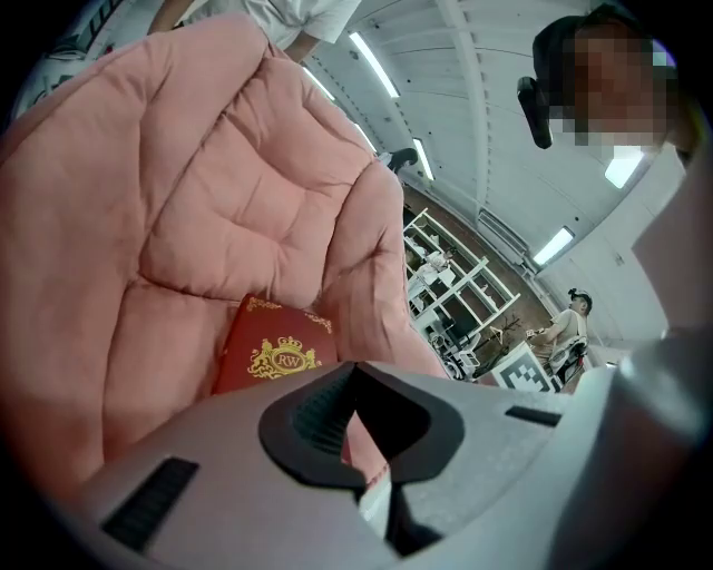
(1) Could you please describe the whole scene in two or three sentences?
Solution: A grey and black gripper is in front of a pink padded seat, on which lies a dark red item with gold decoration and the letters RW. Behind it is a large room with a pale ceiling, bright strip lights and white metal frames. Several people are around, including one close by whose face is pixelated and one in the background wearing something dark on their head.
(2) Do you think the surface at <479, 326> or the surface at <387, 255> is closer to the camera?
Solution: The surface at <387, 255>
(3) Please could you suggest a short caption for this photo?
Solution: Gripper facing a red item on a pink padded chair
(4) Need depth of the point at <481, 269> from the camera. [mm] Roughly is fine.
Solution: Around 3289 mm
